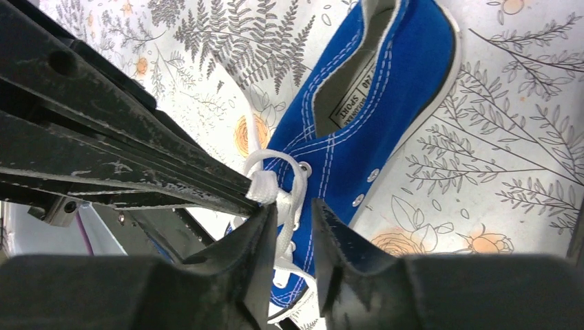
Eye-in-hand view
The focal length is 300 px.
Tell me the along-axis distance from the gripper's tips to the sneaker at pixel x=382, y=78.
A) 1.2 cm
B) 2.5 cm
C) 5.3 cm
B

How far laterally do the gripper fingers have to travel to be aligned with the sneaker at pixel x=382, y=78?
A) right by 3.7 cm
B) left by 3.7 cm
A

